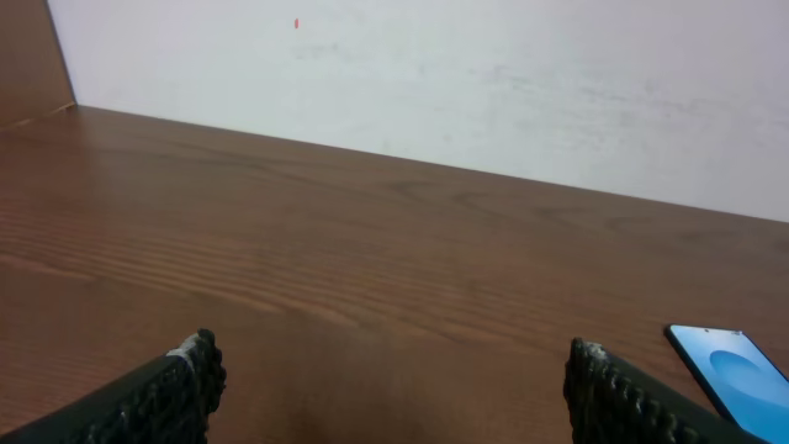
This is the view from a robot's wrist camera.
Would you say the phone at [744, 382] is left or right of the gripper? right
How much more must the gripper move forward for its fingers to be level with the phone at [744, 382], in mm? ~156 mm
